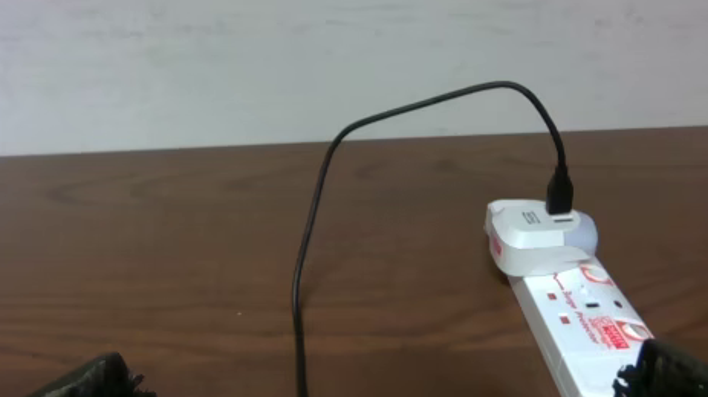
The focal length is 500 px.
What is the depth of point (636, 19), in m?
0.574
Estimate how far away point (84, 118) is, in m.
0.593
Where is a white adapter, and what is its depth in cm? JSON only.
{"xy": [586, 324], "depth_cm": 30.1}
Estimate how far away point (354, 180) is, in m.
0.527
